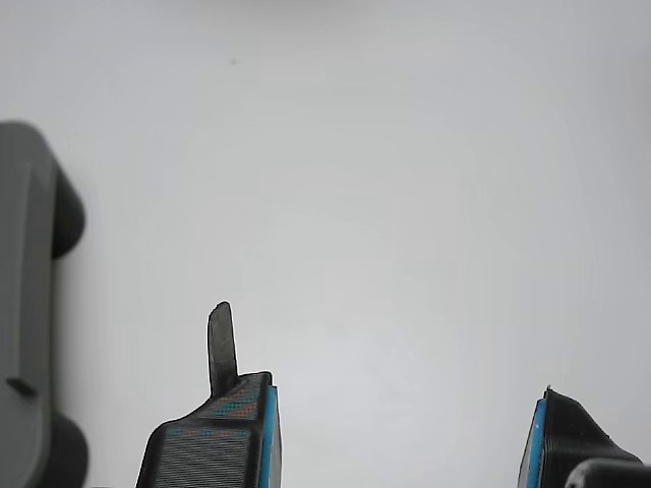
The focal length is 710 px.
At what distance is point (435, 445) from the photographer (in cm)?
27.1

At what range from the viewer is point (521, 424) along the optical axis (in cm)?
27.3

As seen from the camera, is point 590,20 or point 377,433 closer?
point 377,433

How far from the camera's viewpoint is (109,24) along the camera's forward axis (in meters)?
0.373

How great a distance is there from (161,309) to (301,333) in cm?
6.3

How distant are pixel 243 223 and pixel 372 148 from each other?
7.1cm

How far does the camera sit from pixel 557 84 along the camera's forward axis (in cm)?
34.7

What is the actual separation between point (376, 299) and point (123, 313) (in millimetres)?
111

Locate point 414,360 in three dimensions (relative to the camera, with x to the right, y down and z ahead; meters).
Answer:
(0.032, 0.041, 0.287)

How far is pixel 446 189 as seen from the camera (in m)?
0.320

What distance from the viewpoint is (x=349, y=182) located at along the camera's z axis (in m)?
0.323

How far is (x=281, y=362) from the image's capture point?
0.287m

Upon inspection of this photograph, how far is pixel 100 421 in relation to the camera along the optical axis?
0.275 metres

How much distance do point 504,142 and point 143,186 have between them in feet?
0.576

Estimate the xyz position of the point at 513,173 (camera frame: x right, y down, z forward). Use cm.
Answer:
(8.4, -4.1, 32.4)

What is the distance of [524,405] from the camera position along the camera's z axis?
0.908 ft

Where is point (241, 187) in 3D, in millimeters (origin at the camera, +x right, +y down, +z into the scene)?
(-44, -34, 323)

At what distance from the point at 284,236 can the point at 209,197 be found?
4.1cm

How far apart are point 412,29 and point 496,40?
47 millimetres
